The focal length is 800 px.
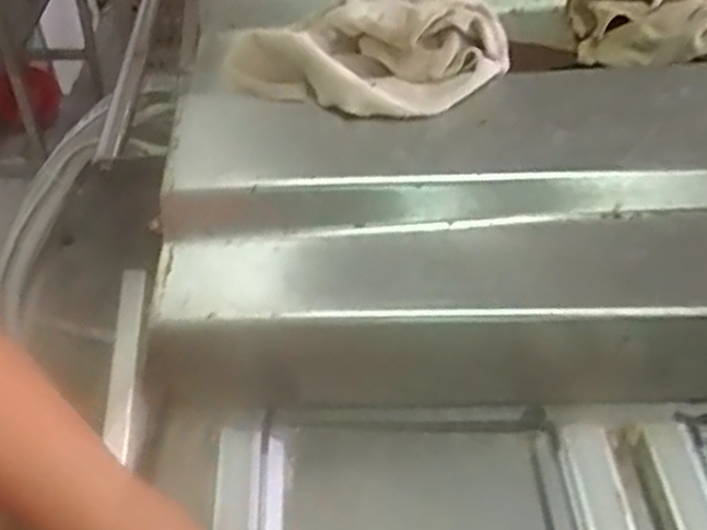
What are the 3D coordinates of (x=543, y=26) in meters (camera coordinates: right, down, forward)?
(0.187, -0.239, 0.833)

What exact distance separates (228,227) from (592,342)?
0.904 ft

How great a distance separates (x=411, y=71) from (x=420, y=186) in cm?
14.6

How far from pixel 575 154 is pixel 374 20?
8.44 inches

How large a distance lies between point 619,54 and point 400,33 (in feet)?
0.64

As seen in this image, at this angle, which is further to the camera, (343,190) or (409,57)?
(409,57)

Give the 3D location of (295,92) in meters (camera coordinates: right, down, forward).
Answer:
(-0.052, -0.153, 0.710)

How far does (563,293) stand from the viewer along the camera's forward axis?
0.58m

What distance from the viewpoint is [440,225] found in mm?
619

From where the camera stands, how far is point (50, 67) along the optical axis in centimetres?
229.6

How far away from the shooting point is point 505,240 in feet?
2.03

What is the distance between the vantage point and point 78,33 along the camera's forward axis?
2.12 meters

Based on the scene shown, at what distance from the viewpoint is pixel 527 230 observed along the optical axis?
622 millimetres

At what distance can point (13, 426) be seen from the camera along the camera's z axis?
0.37 metres

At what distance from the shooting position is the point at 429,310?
1.886 ft

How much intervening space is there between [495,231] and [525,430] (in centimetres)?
14.6

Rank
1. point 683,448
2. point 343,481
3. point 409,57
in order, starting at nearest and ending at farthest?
point 683,448
point 343,481
point 409,57

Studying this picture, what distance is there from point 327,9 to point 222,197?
10.16 inches

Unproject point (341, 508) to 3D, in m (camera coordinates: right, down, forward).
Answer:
(-0.011, 0.188, 0.624)

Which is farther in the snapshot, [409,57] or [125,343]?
[409,57]

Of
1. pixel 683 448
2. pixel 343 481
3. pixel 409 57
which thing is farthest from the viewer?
pixel 409 57

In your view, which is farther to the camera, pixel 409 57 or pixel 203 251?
pixel 409 57

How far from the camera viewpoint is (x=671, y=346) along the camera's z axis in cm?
58.9
